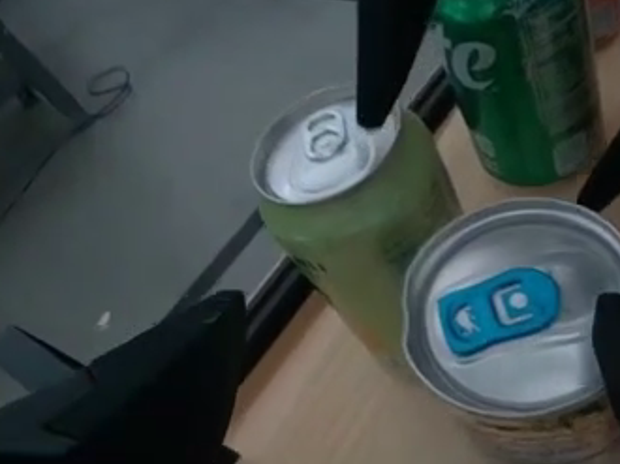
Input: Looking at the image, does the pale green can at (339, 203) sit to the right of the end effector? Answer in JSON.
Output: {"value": false}
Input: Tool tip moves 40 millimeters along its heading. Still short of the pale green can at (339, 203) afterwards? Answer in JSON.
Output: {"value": true}
